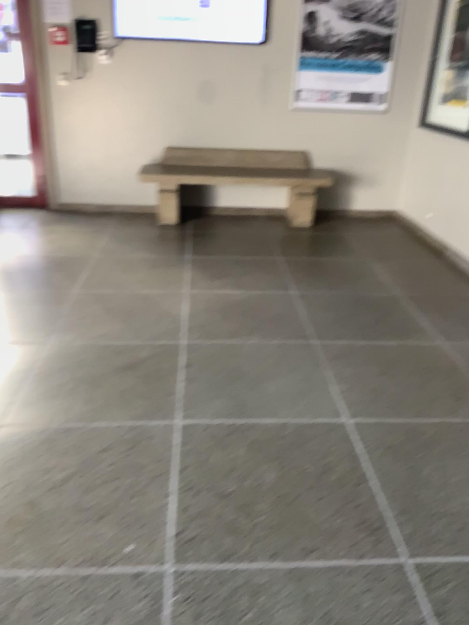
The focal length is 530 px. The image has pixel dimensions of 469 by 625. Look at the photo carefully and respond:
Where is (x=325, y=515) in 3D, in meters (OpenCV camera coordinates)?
(0.29, 0.66, 1.72)

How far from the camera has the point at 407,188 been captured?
483 cm

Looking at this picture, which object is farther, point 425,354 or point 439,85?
point 439,85

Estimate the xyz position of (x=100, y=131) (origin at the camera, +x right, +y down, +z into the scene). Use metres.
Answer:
(-1.23, -1.62, 4.80)

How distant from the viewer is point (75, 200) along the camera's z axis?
16.3 feet

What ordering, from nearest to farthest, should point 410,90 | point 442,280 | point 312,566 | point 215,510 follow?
1. point 312,566
2. point 215,510
3. point 442,280
4. point 410,90

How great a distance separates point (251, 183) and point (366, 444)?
3008 millimetres

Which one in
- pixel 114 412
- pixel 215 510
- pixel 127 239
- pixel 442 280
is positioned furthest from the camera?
pixel 127 239

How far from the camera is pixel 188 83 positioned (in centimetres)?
468

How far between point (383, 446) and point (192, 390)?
0.83 metres

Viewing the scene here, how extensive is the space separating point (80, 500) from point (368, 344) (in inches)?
66.2

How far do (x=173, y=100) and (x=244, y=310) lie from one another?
2541mm

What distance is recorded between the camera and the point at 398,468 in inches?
76.0

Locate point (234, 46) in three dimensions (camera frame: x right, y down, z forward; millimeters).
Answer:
(-9, -2275, 4562)

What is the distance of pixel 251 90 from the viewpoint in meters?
4.74

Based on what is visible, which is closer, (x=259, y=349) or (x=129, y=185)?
(x=259, y=349)

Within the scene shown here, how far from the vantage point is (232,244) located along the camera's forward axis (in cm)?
430

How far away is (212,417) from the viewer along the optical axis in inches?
85.4

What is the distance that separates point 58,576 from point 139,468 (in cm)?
47

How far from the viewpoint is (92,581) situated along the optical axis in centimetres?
147

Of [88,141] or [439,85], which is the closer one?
[439,85]

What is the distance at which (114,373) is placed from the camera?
2438 millimetres

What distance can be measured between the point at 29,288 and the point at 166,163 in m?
1.92
